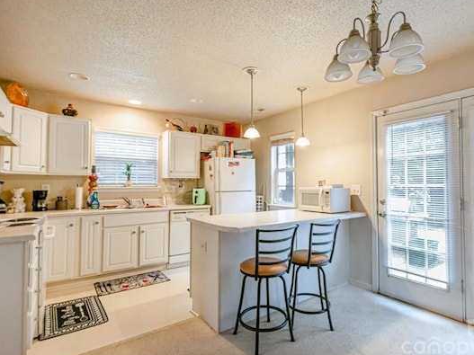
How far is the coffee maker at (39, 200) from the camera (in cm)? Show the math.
Edges: (39, 189), (39, 211)
Actual span ≈ 28.0 cm
Apparent span = 211 - 189 = 22 px
Focal length ≈ 270 px
Distance = focal length · actual span / apparent span = 270 · 28.0 / 22 = 343.6 cm
